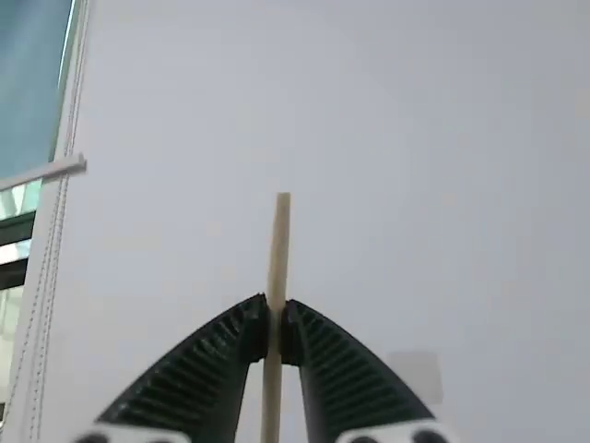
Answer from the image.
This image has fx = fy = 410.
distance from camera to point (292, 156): 0.596 m
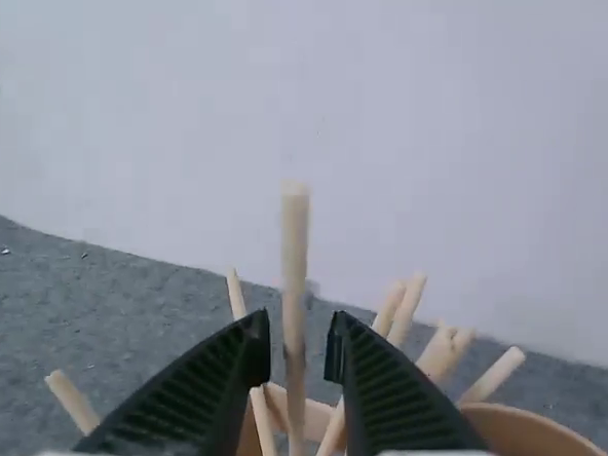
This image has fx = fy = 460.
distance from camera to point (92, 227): 0.567 m
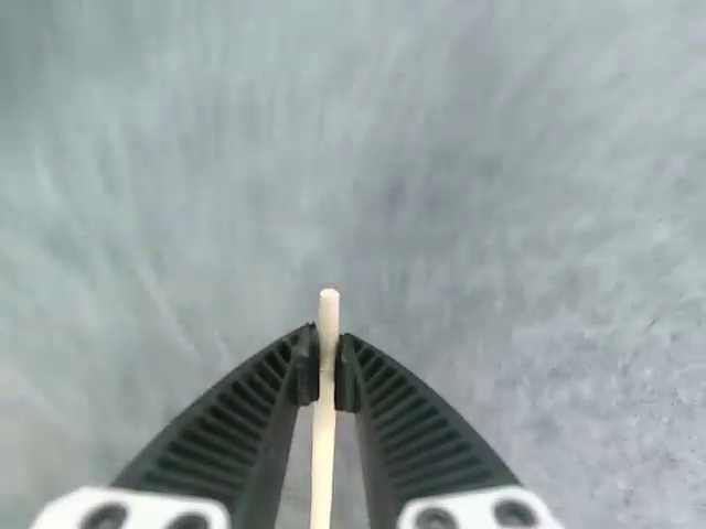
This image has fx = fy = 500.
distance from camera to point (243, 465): 0.085 m
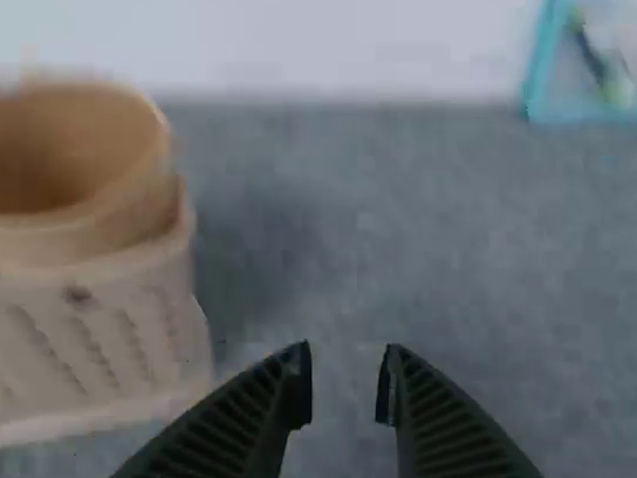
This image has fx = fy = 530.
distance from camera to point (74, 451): 0.278 m
